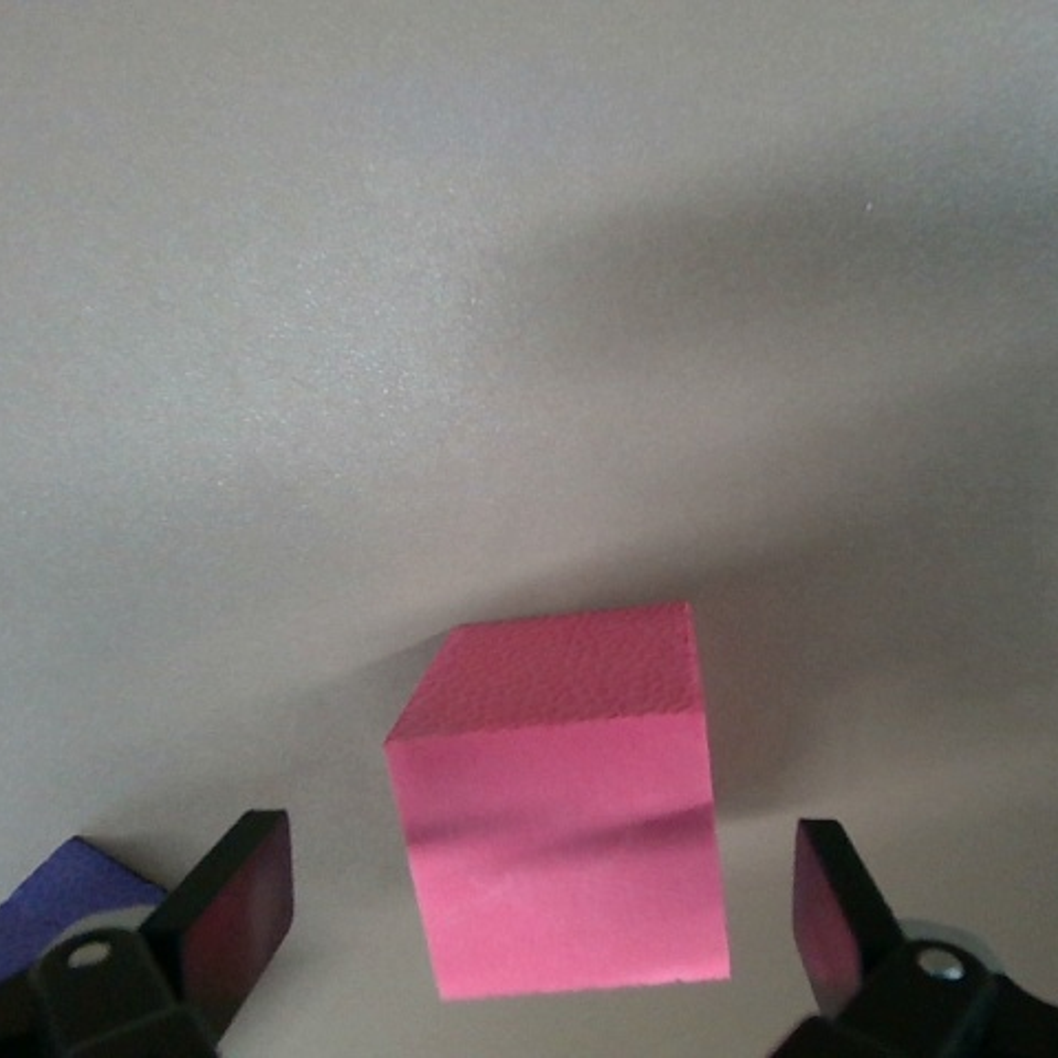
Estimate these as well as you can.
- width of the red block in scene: 2.3 inches
